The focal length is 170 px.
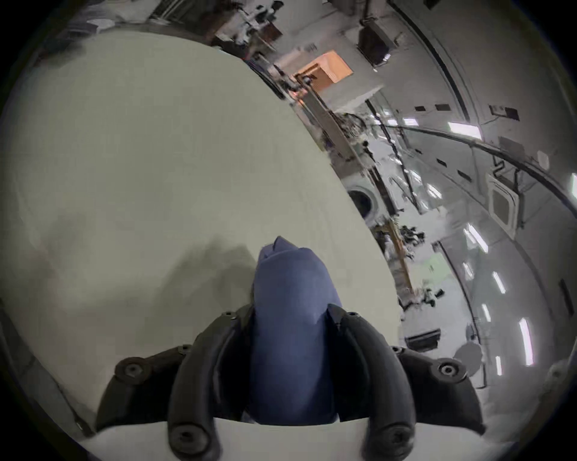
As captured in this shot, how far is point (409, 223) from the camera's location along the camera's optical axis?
6.072 m

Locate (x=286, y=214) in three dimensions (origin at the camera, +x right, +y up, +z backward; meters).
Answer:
(-0.005, 0.031, -0.325)

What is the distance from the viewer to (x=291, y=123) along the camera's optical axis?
645 millimetres

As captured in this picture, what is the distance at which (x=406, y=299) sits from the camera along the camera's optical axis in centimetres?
369.6

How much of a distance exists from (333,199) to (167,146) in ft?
1.938

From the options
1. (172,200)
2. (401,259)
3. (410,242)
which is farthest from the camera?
(410,242)

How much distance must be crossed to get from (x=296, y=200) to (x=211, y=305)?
0.287 meters

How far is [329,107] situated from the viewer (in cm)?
481.3

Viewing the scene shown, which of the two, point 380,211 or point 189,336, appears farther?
point 380,211

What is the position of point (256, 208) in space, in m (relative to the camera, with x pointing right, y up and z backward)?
(-0.050, 0.035, -0.263)

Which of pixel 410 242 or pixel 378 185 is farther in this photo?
pixel 410 242

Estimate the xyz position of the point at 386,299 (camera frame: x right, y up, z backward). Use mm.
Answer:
(587, -411, -872)

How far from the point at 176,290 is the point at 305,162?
533 mm

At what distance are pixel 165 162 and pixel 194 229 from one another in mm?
90

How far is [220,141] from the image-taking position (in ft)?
0.796

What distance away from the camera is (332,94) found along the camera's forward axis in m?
4.481

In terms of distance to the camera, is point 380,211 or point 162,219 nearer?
point 162,219

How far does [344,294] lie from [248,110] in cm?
54.2

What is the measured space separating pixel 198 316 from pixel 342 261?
426 millimetres

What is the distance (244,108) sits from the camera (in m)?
0.348

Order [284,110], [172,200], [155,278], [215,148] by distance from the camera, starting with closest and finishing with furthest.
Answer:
[155,278] → [172,200] → [215,148] → [284,110]

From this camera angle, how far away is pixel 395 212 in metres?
1.548

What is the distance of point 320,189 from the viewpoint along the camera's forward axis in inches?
22.21
